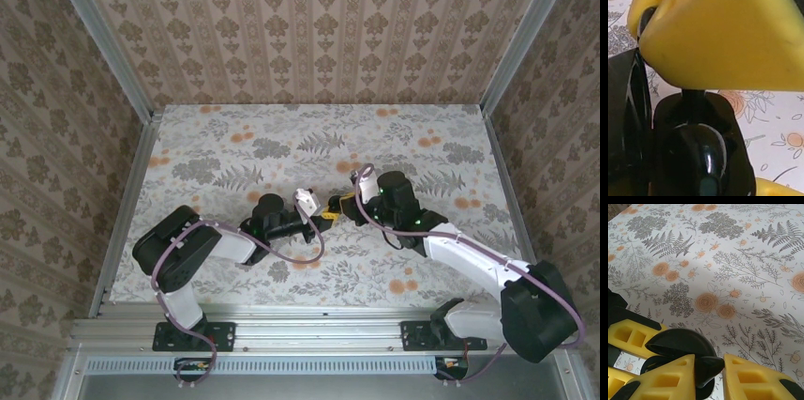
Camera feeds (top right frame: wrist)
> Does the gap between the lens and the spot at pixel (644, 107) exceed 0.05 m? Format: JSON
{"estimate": true}
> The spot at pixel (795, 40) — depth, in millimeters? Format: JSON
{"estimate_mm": 66}
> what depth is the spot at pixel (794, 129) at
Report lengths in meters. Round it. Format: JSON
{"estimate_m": 0.28}
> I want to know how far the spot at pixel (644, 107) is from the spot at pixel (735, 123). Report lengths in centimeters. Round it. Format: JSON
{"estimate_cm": 2}
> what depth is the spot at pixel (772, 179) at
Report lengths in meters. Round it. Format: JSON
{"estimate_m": 0.25}
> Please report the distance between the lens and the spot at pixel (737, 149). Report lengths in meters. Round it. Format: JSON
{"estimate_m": 0.08}
